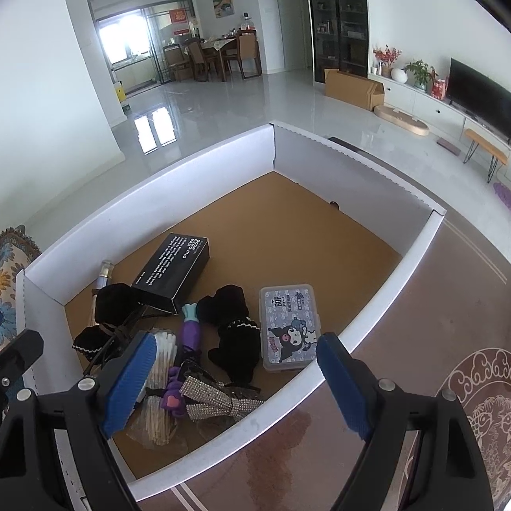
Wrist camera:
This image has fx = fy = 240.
**Question:** How long is the black box in actual size, in millimetres? Roughly is fine. Number only.
**Answer:** 103

**Question:** Farther one, the purple toy at pixel (172, 401) or the cartoon-printed case?
**Answer:** cartoon-printed case

**Question:** Please give distance of the black box at pixel (163, 284) from the cartoon-printed case at pixel (290, 320). (in millimetres) Roughly is fine. Number only.
**Answer:** 150

